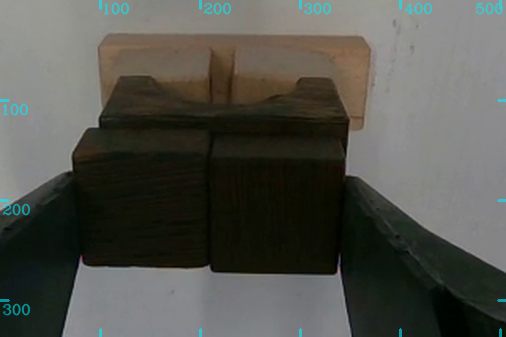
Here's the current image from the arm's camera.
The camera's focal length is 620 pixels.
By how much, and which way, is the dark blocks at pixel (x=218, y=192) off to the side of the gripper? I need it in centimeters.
0.2 centimeters to the right
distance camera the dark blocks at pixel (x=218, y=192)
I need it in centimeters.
About 13.8 centimeters
